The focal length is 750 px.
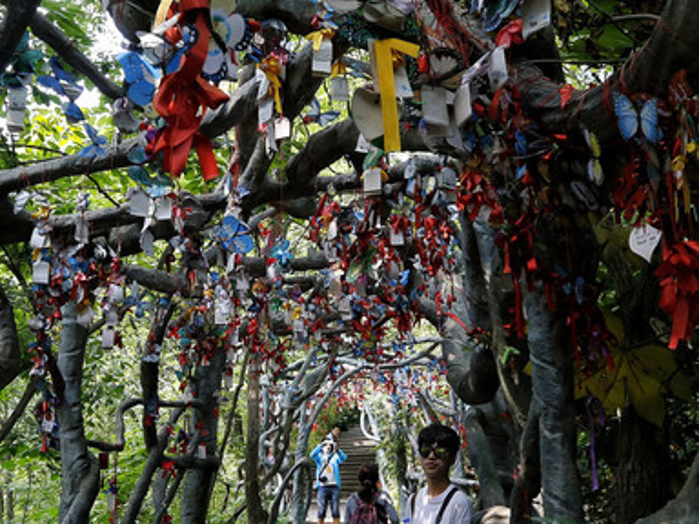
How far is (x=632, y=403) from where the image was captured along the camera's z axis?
108 inches

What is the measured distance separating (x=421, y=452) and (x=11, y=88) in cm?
268

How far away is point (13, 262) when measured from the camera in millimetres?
5261

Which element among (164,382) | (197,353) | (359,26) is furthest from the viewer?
(164,382)

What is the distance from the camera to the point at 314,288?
6442mm

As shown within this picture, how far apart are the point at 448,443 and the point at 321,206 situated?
5.17 ft

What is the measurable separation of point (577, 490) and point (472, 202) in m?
1.20

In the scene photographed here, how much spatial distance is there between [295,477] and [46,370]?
5379 mm

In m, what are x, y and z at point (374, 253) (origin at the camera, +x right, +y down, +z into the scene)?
(0.13, -0.04, 4.74)

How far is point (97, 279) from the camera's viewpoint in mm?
4016

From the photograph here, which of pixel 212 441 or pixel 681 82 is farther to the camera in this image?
pixel 212 441

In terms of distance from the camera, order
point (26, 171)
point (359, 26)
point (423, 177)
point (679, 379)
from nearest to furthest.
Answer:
point (359, 26), point (679, 379), point (26, 171), point (423, 177)

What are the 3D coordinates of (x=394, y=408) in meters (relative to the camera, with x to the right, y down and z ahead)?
(0.83, 2.96, 15.06)

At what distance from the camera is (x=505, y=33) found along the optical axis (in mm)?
1882

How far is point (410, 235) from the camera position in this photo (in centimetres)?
443

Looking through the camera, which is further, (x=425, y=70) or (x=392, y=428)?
(x=392, y=428)

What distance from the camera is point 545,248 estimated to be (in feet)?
9.62

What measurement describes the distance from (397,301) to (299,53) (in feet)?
10.9

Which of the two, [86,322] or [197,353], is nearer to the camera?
[86,322]

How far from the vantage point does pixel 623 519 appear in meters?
2.81

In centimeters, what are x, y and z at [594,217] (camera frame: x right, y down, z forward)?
(76, -13, 253)

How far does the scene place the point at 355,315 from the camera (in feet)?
20.3

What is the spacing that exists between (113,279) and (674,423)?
2.92m
